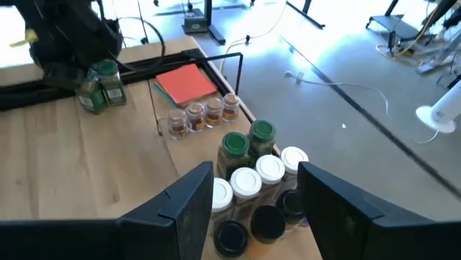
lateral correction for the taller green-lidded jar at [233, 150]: left
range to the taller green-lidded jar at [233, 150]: 36.6 cm
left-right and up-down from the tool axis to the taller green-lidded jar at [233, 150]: left 1.4 cm / down 10.2 cm
